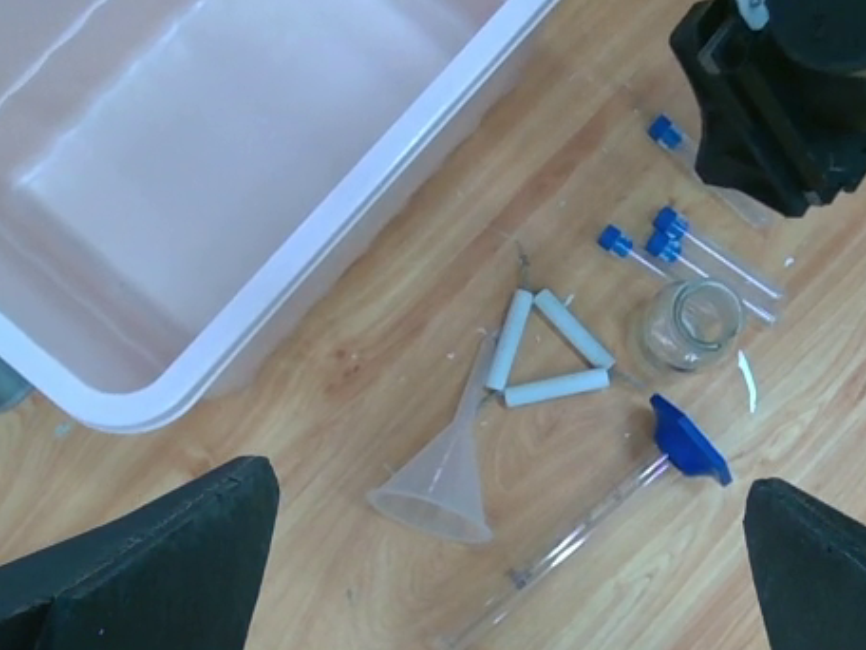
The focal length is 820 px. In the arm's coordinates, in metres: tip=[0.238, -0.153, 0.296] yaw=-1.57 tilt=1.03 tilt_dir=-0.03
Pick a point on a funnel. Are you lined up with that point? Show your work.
Funnel: at (432, 497)
Where the gripper would land if lowered vertically: (486, 502)
Offset right in the image ≈ -0.026 m
Offset up in the image ≈ 0.001 m
Image right, in the arm's axes = (cos(yaw), sin(yaw)) = (cos(-1.57), sin(-1.57)) = (0.001, -1.000)
Image up, in the arm's axes = (-sin(yaw), cos(yaw)) = (1.000, 0.001)
Move = offset right × image right + offset up × image up = -0.026 × (0.001, -1.000) + 0.001 × (1.000, 0.001) = (0.001, 0.026) m
New position = tip + move = (0.238, -0.153) + (0.001, 0.026) = (0.239, -0.127) m
Distance to move = √(0.001² + 0.026²) = 0.026 m
Lined up (within 0.02 m)? 0.026 ≥ 0.02, so no
